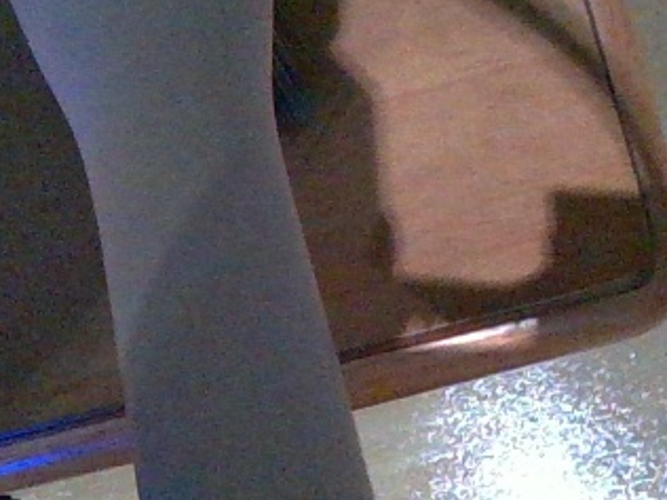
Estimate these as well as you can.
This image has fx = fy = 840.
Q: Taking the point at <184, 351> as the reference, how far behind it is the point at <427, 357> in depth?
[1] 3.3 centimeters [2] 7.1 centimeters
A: [2]
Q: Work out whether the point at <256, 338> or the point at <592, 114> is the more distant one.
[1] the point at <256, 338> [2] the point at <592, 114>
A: [2]
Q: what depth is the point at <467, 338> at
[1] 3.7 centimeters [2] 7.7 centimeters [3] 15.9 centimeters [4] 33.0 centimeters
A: [3]
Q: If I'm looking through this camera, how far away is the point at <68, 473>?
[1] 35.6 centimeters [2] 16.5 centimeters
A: [2]
